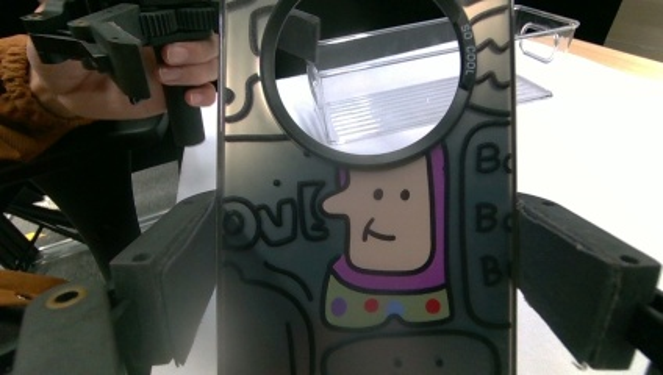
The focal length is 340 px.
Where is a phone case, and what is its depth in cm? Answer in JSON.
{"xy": [366, 289], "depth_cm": 8.4}
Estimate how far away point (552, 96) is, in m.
0.362
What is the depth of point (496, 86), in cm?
8.2
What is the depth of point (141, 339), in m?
0.066
